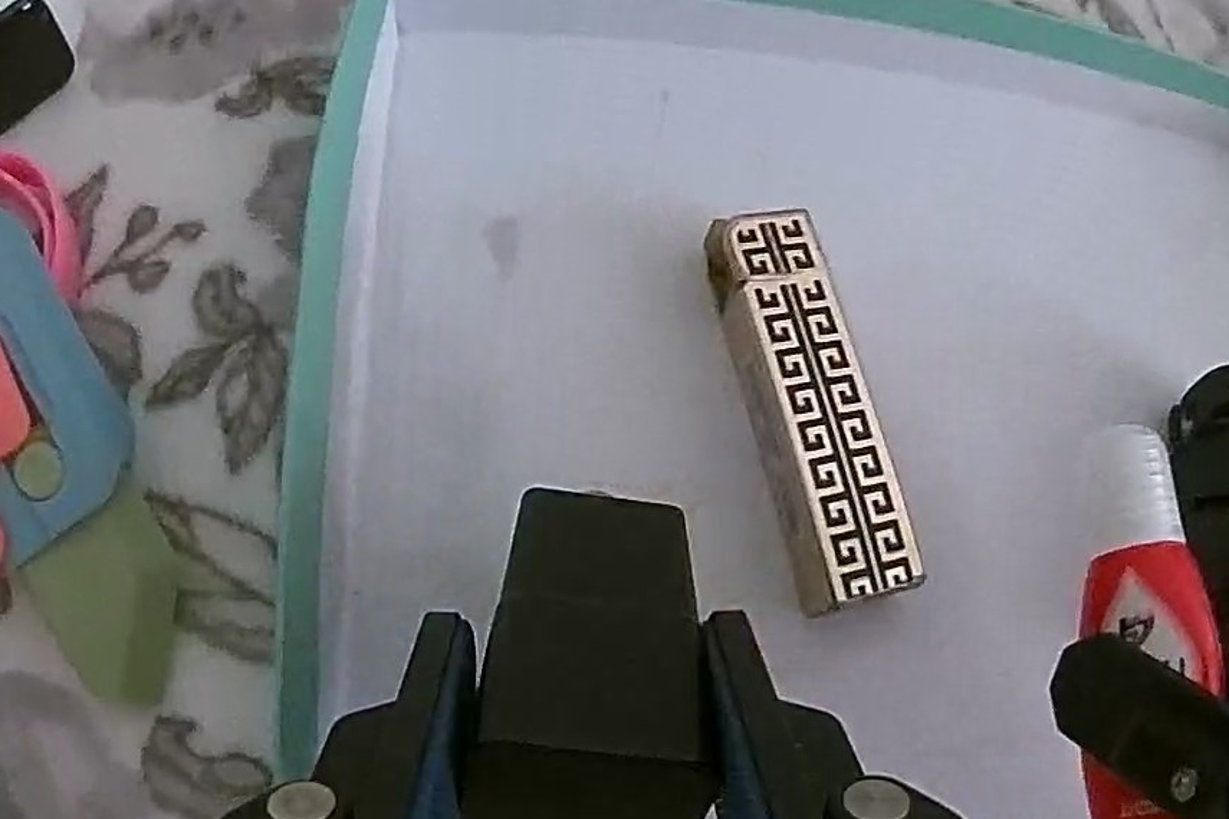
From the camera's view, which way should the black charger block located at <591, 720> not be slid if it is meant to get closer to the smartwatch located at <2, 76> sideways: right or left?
right
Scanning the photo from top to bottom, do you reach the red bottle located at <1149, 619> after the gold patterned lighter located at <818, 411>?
yes
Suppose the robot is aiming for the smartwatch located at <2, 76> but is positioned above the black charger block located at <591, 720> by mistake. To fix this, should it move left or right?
left
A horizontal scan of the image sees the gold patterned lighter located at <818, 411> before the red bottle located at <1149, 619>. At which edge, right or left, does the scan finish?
right
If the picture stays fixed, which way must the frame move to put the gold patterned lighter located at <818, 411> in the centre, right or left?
right
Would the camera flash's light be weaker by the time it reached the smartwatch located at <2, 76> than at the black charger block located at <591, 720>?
yes
